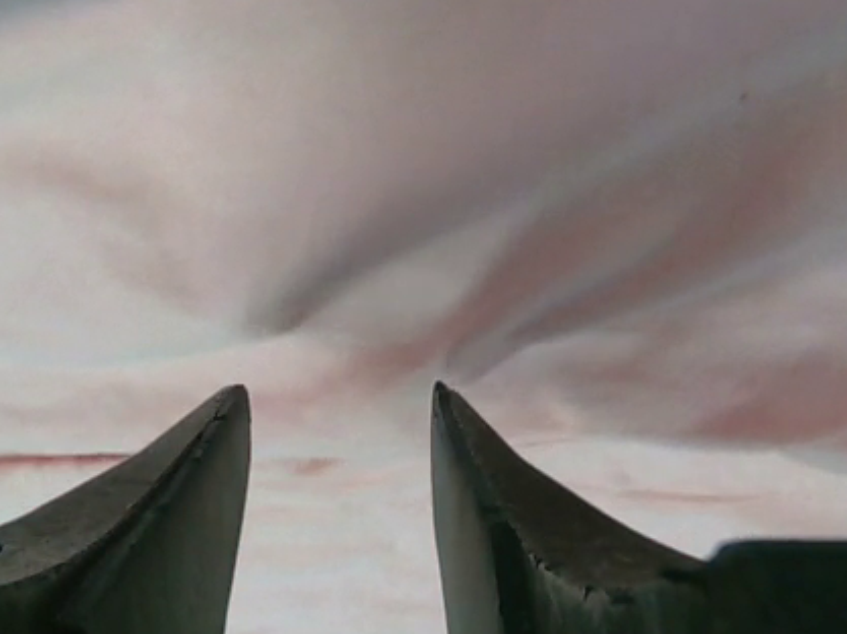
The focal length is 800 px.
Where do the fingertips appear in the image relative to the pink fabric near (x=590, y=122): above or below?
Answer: below
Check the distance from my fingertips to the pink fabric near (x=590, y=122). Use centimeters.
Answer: 6.7 centimetres
